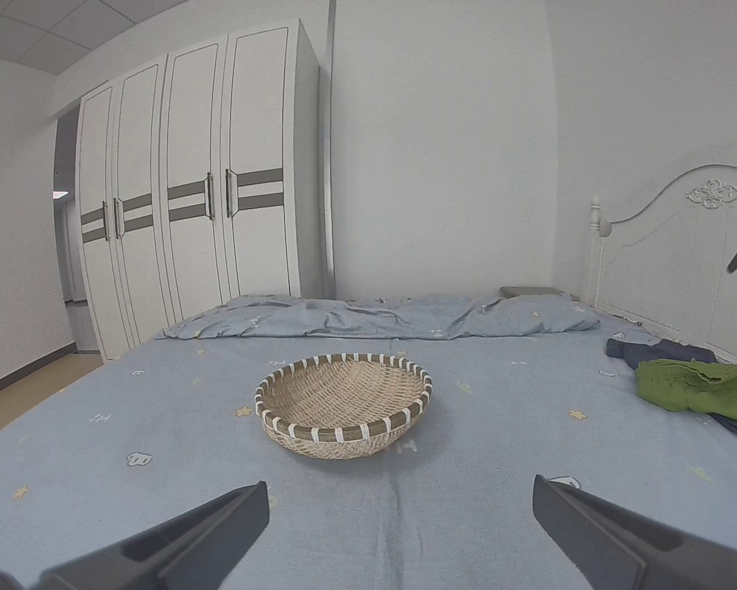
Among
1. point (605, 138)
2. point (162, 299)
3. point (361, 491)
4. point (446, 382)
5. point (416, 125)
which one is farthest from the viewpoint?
point (416, 125)

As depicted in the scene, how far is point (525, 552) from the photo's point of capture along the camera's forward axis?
0.629ft

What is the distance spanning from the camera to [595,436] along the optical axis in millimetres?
347

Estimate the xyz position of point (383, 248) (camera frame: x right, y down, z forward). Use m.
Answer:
(0.096, -0.307, 1.923)

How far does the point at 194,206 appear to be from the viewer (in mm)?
1417

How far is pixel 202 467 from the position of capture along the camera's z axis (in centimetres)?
34.2

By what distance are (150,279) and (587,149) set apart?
2583 mm

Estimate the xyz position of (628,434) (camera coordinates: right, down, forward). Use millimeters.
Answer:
(428, 217, 331)

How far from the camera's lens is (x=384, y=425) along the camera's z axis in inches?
12.39

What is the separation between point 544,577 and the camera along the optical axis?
0.158 metres

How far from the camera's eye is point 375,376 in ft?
1.780

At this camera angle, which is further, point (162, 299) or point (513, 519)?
point (162, 299)

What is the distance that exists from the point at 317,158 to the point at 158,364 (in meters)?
1.528

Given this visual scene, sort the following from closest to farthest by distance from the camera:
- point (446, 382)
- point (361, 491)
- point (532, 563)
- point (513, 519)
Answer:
point (532, 563), point (513, 519), point (361, 491), point (446, 382)

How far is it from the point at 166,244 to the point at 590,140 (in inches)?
94.62

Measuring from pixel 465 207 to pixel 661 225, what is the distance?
1181mm

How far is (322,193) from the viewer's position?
6.079 ft

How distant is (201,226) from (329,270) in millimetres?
817

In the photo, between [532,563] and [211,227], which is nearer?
[532,563]

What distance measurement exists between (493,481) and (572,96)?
2.187m

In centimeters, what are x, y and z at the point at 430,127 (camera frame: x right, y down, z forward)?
(37.4, -109.8, 177.0)

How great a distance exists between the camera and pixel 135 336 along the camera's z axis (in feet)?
5.217

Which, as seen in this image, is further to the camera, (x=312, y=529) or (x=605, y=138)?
(x=605, y=138)
